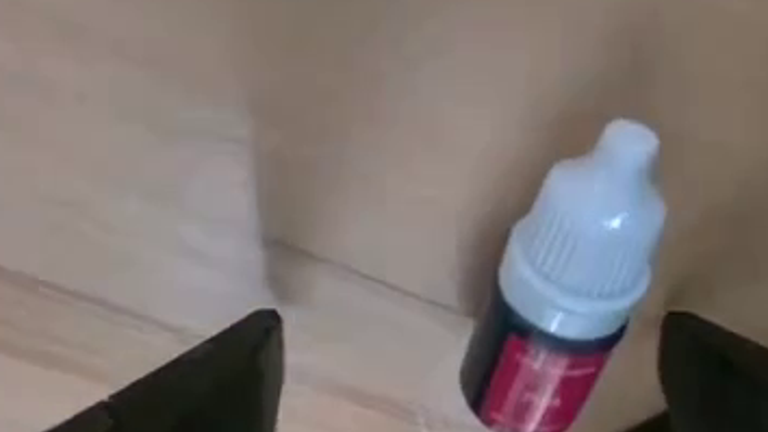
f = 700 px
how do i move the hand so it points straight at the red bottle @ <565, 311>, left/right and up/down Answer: 0.6 cm right and 1.7 cm up in the end effector's frame.
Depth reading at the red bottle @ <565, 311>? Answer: Depth: 8.0 cm.
